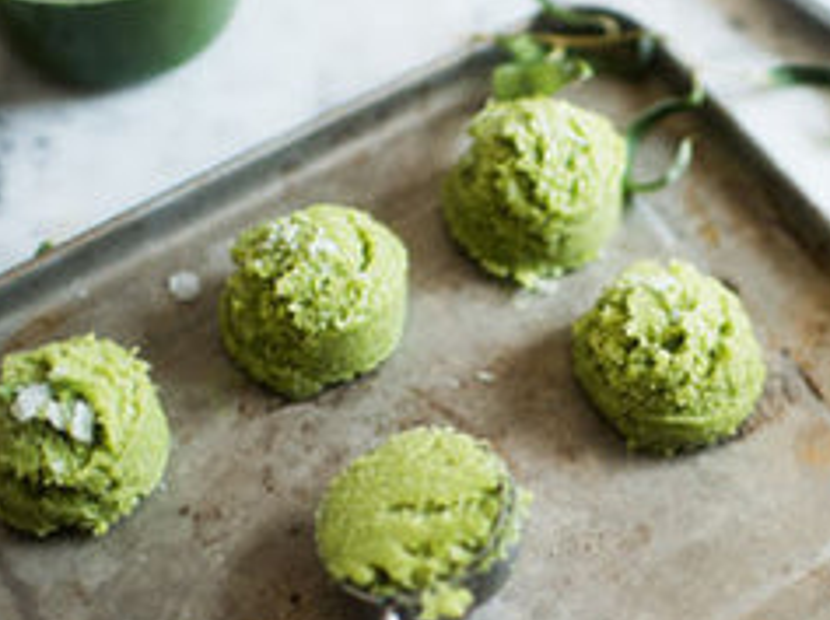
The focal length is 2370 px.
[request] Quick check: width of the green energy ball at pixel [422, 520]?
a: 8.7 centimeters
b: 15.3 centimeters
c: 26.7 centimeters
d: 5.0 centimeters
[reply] d: 5.0 centimeters
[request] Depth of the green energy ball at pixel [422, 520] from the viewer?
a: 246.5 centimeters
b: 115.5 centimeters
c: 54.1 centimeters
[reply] c: 54.1 centimeters
